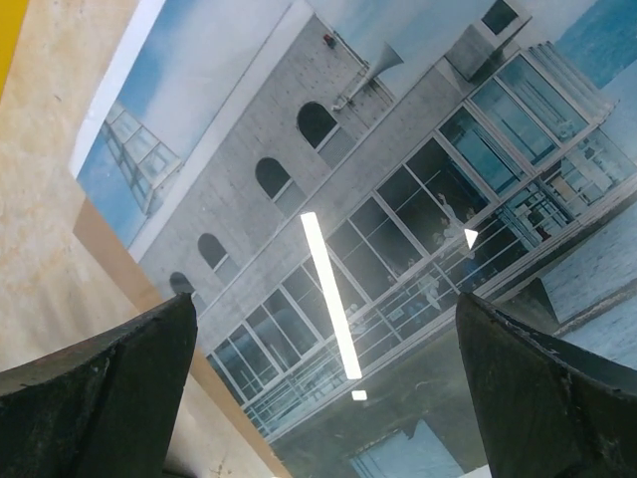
From the lens, the spot at pixel (527, 245) is about 15.9 cm away.
Between the spot at pixel (508, 160) and the spot at pixel (620, 299), the distance is 6.3 cm.
The photo places the spot at pixel (508, 160) at a depth of 15.7 cm.
Looking through the camera, the spot at pixel (175, 235) is about 25.4 cm away.
The camera is separated from the spot at pixel (412, 124) by 17.2 cm.
The spot at pixel (495, 291) sits 16.9 cm from the camera.
The photo places the spot at pixel (620, 299) at a depth of 14.7 cm.
